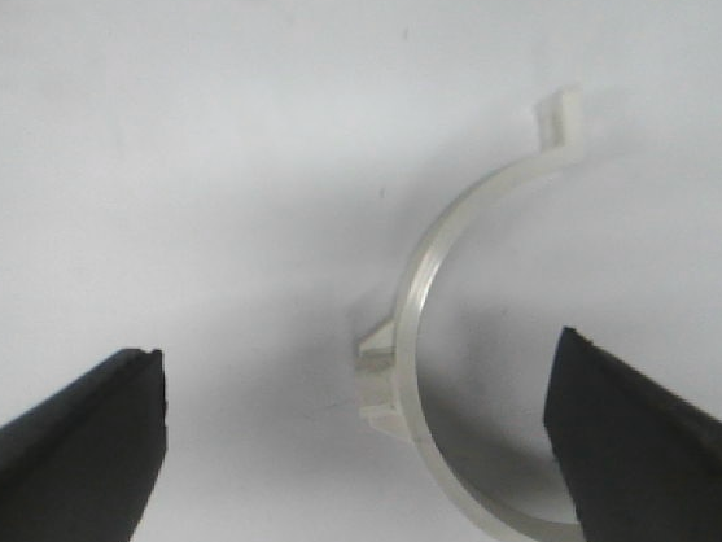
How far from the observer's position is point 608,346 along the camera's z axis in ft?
0.650

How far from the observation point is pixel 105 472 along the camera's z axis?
3.65 inches

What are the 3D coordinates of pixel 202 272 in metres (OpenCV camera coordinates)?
(-0.048, 0.001, 0.194)

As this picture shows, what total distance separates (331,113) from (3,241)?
106 mm

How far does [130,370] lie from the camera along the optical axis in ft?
0.340

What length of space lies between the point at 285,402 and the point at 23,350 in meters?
0.080

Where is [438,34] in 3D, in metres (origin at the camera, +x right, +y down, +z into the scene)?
(0.024, -0.072, 0.191)

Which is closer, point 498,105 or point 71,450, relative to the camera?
point 71,450

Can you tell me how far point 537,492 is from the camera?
0.199m

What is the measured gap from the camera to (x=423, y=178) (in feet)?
0.635

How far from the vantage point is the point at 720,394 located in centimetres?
20.0

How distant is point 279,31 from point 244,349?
9.7cm

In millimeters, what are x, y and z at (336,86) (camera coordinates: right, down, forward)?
(-7, -56, 191)

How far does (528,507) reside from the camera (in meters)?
0.199

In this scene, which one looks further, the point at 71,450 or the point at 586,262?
the point at 586,262

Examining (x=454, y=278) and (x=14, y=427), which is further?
(x=454, y=278)

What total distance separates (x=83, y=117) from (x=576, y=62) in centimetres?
15.0

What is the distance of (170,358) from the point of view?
0.195 m

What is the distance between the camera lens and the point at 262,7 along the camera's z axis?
189mm

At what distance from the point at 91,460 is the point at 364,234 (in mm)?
118

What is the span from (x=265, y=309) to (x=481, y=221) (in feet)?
0.235
